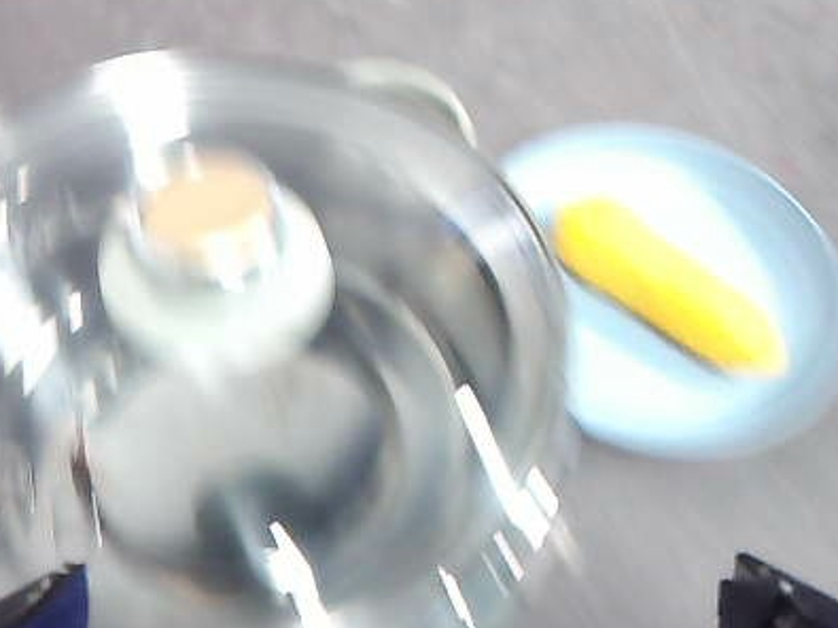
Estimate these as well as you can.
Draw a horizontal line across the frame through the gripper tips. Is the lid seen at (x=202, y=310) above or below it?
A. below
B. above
B.
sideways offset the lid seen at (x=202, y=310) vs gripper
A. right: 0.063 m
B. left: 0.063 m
B.
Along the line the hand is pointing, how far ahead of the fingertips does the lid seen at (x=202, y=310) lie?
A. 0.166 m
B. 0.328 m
A.
